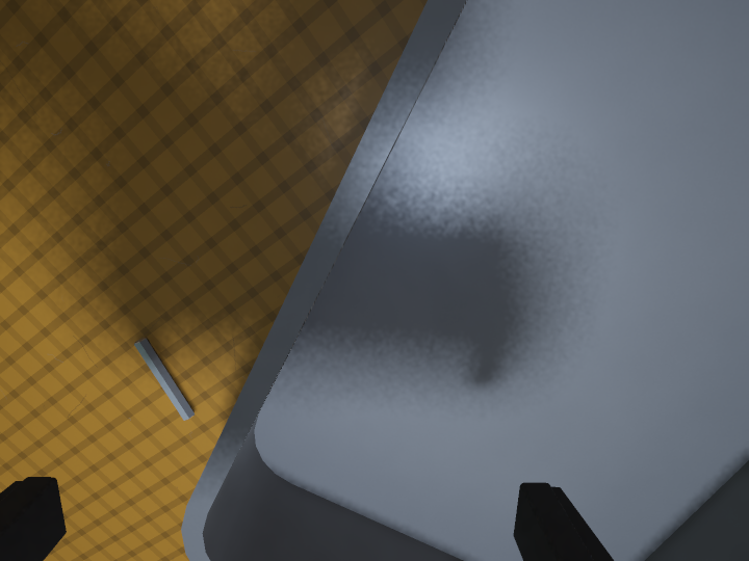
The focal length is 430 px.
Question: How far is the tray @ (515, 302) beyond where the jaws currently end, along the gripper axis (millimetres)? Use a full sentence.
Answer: The remaining forward travel before the fingers are even with the tray @ (515, 302) is 50 mm.

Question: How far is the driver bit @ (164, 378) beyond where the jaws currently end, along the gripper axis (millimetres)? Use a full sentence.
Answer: The remaining forward travel before the fingers are even with the driver bit @ (164, 378) is 62 mm.

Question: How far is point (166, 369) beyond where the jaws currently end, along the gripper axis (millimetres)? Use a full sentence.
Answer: The remaining forward travel before the fingers are even with point (166, 369) is 65 mm.

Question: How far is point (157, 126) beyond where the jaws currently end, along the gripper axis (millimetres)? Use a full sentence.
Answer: The remaining forward travel before the fingers are even with point (157, 126) is 58 mm.

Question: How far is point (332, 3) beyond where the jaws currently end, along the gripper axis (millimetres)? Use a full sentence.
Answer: The remaining forward travel before the fingers are even with point (332, 3) is 51 mm.

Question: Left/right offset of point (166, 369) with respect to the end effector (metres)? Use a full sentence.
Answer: Lining my fingers up with point (166, 369) takes a sideways move of 0.058 m to the left.

